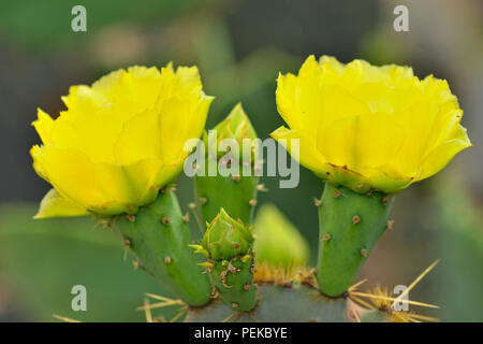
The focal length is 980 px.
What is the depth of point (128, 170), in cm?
36.0
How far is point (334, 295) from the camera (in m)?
0.405
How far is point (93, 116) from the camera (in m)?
0.363
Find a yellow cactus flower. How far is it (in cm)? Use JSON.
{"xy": [369, 123], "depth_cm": 35.6}
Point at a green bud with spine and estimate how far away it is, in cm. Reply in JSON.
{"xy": [233, 175], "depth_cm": 40.1}
